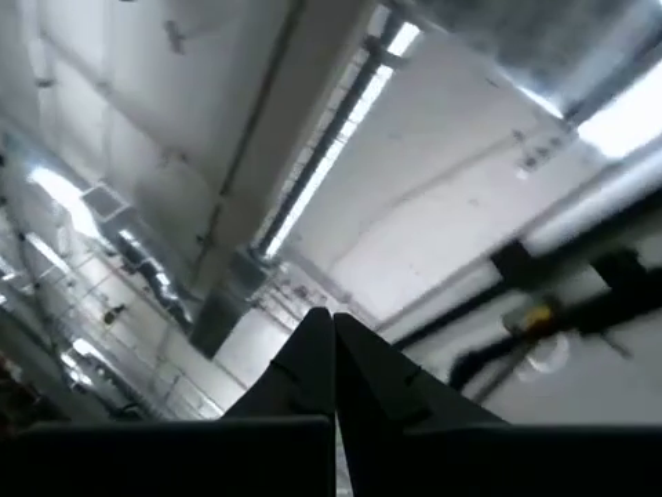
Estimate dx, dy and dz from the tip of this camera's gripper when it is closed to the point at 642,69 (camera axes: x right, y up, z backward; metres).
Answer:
(0.572, 0.351, -0.760)

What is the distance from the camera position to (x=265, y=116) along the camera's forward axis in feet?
4.55

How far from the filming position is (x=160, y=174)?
1.79 metres

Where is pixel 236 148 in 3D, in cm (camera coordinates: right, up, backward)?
(-32.9, 34.5, -152.4)

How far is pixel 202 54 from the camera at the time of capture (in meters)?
1.35

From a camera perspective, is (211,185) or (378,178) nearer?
(378,178)

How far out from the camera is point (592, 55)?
36.18 inches

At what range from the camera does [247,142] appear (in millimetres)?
1484

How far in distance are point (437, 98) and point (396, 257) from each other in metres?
0.54

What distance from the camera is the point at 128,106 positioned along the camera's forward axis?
1.64 metres

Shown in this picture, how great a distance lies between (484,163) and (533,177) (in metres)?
0.12

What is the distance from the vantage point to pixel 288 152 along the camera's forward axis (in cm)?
143.0

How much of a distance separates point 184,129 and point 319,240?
634 millimetres

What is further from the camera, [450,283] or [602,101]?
[450,283]

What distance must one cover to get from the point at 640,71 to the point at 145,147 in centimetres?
157.7

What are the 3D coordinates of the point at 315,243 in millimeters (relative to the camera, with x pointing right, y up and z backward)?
(-61, 17, -1612)

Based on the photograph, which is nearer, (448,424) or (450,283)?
(448,424)

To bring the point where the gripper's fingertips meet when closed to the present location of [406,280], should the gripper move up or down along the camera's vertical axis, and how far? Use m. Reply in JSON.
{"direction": "down", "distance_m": 0.089}

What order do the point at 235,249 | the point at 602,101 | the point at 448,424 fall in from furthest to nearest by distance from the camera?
the point at 235,249, the point at 602,101, the point at 448,424

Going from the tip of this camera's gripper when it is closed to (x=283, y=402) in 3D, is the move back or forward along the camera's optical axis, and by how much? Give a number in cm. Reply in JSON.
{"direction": "back", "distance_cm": 4.7}

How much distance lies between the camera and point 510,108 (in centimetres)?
106.9

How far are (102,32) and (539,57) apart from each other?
1368mm

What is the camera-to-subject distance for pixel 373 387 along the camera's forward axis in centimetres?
7.2

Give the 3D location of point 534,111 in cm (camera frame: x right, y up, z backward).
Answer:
(45.9, 31.2, -105.1)

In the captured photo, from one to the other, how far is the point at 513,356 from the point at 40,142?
2.22 metres

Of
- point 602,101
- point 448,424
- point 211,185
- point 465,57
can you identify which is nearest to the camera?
point 448,424

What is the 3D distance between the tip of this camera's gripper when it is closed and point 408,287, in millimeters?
1453
